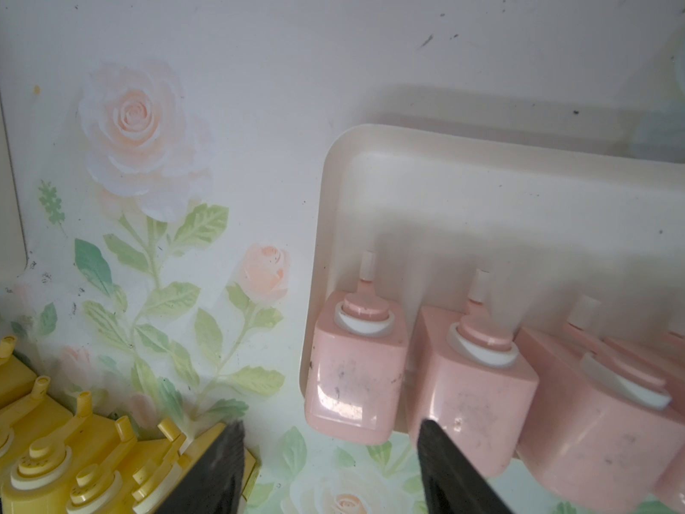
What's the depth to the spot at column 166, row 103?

about 22.0 cm

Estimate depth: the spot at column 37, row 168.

about 24.2 cm

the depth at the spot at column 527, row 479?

about 24.3 cm

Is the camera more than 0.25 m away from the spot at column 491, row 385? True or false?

false

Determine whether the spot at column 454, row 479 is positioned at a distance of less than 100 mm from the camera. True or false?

true

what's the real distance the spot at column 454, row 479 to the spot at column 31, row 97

about 36.8 cm

